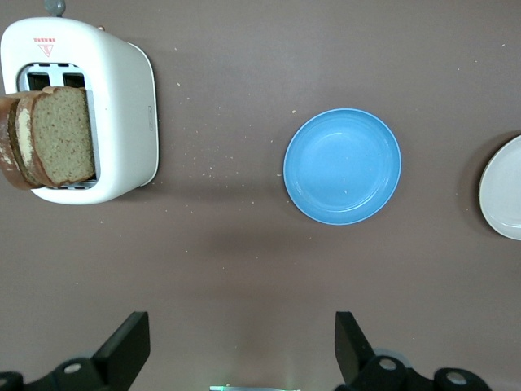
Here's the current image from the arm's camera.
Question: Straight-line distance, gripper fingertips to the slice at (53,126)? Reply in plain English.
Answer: Right now, the slice at (53,126) is 30.9 cm from the gripper tips.

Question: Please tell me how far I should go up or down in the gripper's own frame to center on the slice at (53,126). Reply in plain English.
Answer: For the arm to point straight at the slice at (53,126), its up/down shift in the gripper's frame is 12.4 cm up.

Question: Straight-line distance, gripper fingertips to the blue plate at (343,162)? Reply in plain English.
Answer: Right now, the blue plate at (343,162) is 42.8 cm from the gripper tips.

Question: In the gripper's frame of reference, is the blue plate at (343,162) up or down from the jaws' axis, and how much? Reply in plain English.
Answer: The up/down offset of the blue plate at (343,162) from the tool axis, in the gripper frame, is 9.1 cm up.

